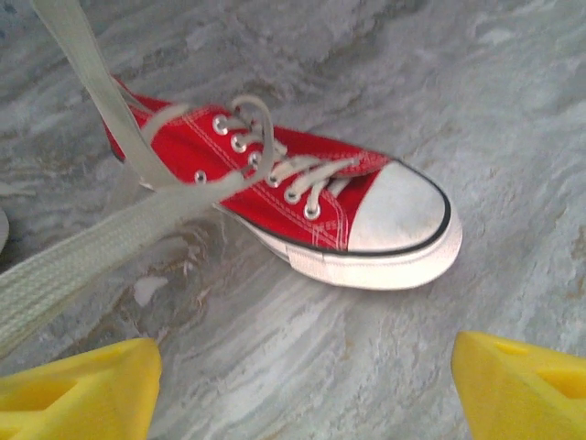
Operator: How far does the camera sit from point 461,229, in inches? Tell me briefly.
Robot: Point 461,229 lies at roughly 7.3in from the camera.
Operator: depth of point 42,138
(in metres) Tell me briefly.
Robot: The camera is separated from point 42,138 by 0.318m.
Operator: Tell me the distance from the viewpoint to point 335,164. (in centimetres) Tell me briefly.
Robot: From the viewpoint of this photo, point 335,164 is 20.9cm away.
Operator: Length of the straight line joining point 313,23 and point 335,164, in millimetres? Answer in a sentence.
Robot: The actual distance between point 313,23 and point 335,164 is close to 240mm.
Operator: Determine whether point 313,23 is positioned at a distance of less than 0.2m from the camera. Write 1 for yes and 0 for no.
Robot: 0
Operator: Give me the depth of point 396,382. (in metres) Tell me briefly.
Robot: The depth of point 396,382 is 0.180m.
